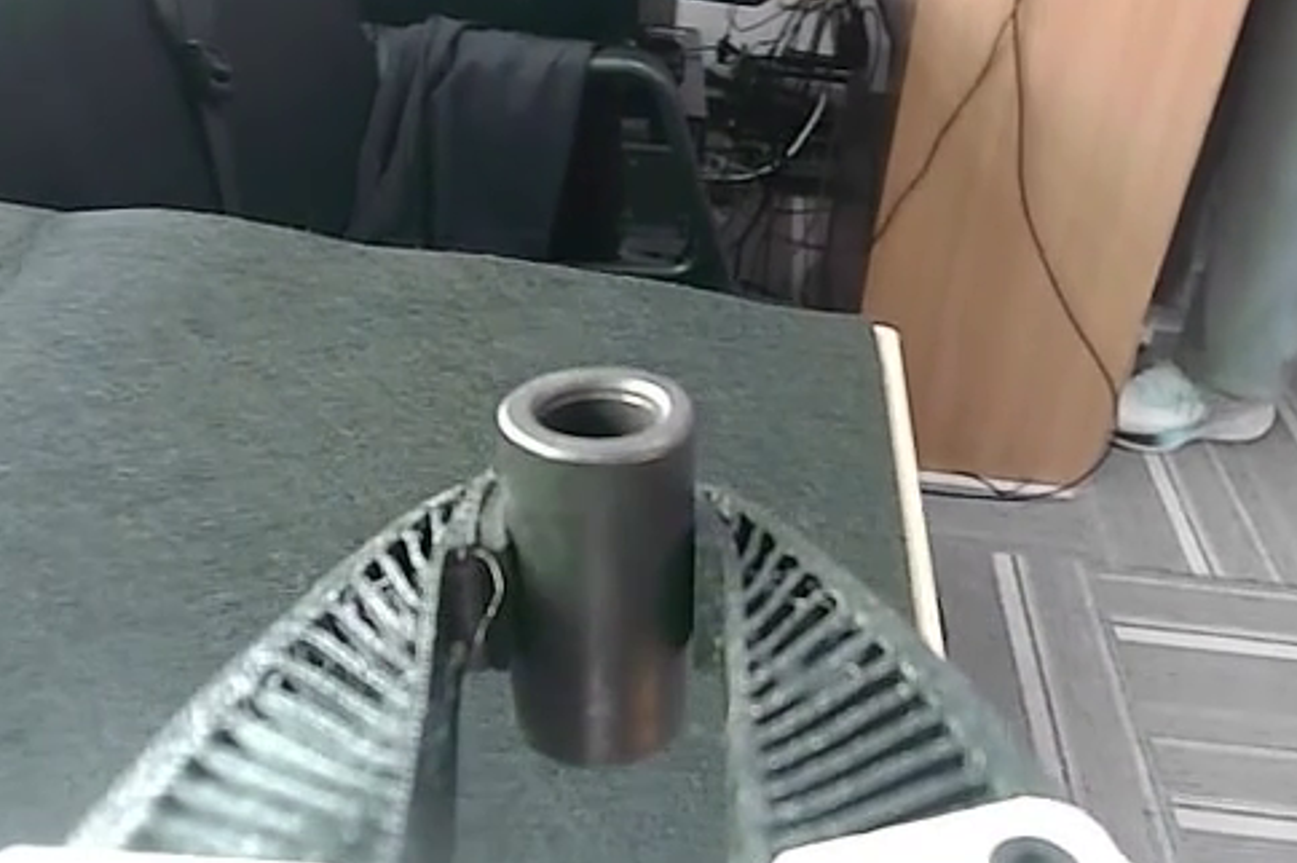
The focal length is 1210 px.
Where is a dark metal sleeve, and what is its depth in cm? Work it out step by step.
Pixel: (593, 550)
Edge pixels: (513, 566), (692, 566)
Size in the image = 692 - 513 = 179 px
True size ~ 1.8 cm
Distance = focal length * true size / size in the image = 1210 * 1.8 / 179 = 12.2 cm
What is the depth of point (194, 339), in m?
0.38
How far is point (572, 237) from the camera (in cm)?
77.5
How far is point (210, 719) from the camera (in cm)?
9.0
